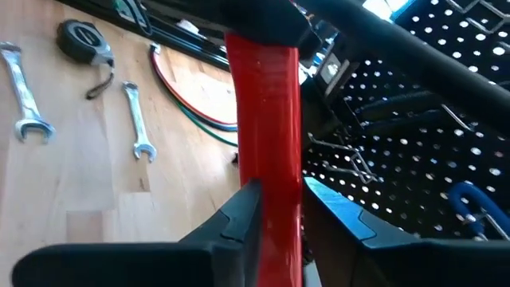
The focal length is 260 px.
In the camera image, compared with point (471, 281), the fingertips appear higher.
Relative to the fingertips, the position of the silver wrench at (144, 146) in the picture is higher.
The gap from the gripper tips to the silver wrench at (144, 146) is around 29 cm.
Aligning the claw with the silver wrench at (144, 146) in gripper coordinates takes 17 cm left and 7 cm down.
